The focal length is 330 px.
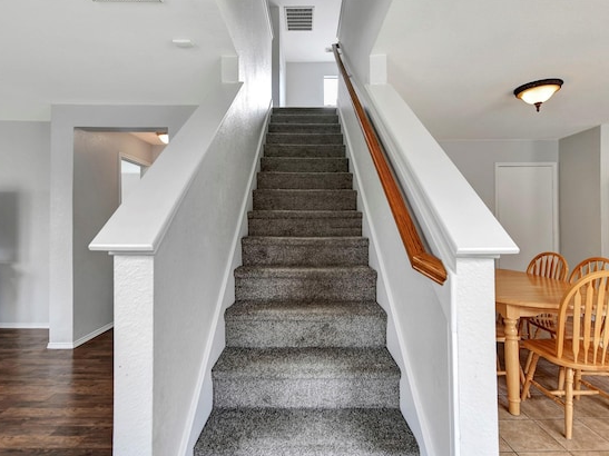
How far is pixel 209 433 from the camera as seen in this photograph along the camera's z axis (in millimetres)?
1351

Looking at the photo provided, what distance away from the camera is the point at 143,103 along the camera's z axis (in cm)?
329

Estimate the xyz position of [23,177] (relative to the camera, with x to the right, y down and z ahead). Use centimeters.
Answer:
(-317, -57, 378)

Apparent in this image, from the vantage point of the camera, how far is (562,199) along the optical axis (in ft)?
14.9

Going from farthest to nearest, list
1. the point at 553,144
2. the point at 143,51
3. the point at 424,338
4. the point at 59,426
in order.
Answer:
the point at 553,144
the point at 143,51
the point at 59,426
the point at 424,338

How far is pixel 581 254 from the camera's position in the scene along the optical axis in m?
4.22

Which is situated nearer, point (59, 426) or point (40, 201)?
point (59, 426)

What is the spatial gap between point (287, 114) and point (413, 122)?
115 inches

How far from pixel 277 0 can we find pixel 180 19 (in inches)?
145

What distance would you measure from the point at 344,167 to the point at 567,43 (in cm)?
173

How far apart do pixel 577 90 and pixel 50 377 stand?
4.97 meters

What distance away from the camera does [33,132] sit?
3769 millimetres

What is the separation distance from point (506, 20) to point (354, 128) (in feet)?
4.03

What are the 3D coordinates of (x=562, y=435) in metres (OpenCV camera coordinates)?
(1.42, 1.14, 1.81)

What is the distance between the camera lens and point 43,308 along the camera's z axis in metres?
3.77

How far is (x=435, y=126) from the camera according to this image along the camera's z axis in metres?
4.03

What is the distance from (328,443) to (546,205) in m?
4.80

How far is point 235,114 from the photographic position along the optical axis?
2.07 m

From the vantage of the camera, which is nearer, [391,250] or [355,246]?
[391,250]

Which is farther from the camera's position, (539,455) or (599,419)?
(599,419)

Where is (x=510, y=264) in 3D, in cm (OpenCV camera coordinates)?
(286, 51, 461)

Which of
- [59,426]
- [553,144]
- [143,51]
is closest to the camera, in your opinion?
[59,426]

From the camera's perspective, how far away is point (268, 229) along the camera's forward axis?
2439 mm
